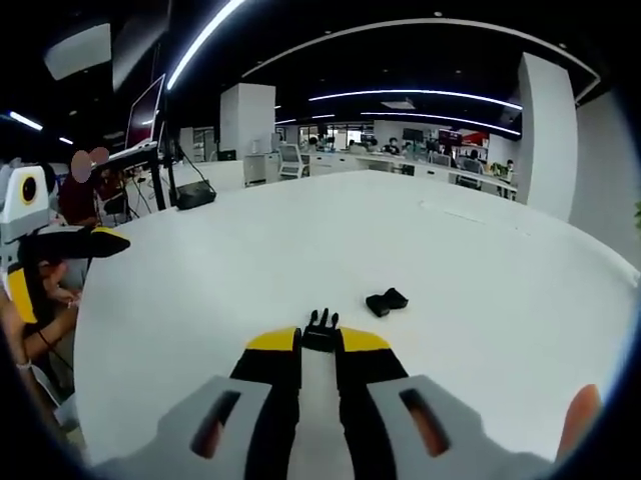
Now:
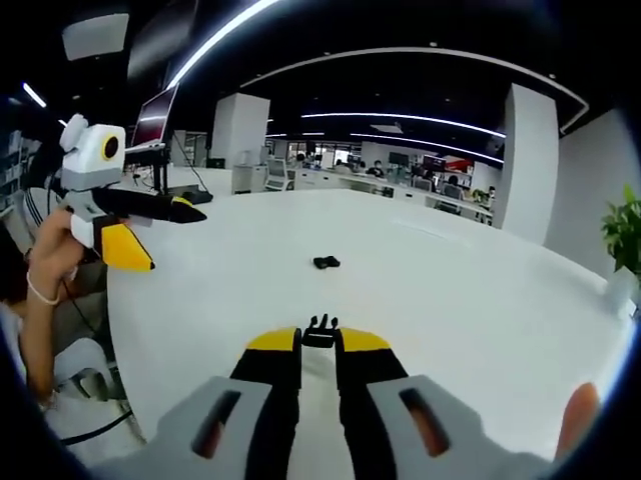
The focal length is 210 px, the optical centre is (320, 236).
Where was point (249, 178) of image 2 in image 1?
[263, 166]
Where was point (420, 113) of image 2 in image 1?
[431, 87]
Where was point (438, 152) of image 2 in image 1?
[451, 126]
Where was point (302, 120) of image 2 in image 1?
[311, 103]
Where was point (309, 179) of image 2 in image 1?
[325, 162]
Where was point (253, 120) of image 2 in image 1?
[260, 108]
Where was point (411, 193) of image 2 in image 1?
[432, 170]
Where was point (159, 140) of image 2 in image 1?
[150, 139]
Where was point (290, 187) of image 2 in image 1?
[306, 172]
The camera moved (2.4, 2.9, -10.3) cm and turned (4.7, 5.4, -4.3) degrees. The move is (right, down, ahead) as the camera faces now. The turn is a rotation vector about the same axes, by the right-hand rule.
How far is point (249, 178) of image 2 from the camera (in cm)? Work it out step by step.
Same point in image 1: (263, 166)
Lens distortion: small
With the camera's turn undone = (263, 166) rotated by (-4.7, -5.4, 4.3) degrees = (248, 178)
Shift in x = 248 - 249 = -1 px, too small to triangulate
Estimated depth ≈ 378.5 cm
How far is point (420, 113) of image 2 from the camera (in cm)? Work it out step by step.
Same point in image 1: (431, 87)
Lens distortion: too large to triangulate
Estimated depth ≈ 345.2 cm
